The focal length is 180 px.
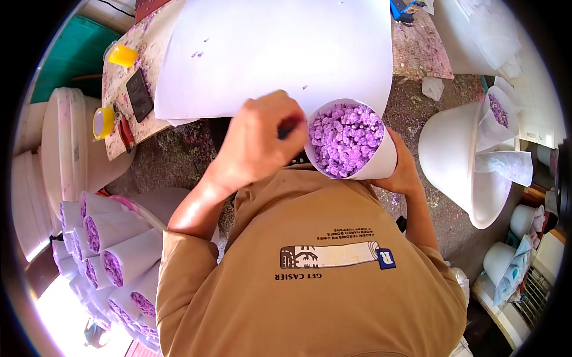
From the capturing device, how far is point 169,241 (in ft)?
0.80

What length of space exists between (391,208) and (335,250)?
116.6 cm

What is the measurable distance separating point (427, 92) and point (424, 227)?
1166mm

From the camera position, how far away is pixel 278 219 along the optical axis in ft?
0.79

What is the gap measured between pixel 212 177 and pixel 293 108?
4.97 inches

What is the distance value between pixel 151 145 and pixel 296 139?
51.23 inches

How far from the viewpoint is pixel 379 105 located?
392mm

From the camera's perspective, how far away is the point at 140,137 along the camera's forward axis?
38.0cm

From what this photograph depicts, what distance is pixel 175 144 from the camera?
3.023 feet

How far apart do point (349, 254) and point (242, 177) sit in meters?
0.15

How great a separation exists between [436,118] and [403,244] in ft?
3.59

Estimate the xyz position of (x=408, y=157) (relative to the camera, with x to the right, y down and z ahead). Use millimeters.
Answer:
(224, -54, 300)

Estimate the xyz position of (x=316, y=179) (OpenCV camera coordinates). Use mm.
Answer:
(42, -10, 313)

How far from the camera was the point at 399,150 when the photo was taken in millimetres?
295

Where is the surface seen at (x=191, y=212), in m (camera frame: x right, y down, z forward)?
(-0.143, 0.038, 0.231)

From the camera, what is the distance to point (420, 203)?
0.32m

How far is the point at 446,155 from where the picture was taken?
0.77m

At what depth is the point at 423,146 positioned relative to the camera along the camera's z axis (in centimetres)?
94.2

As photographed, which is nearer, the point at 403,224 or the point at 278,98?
the point at 278,98
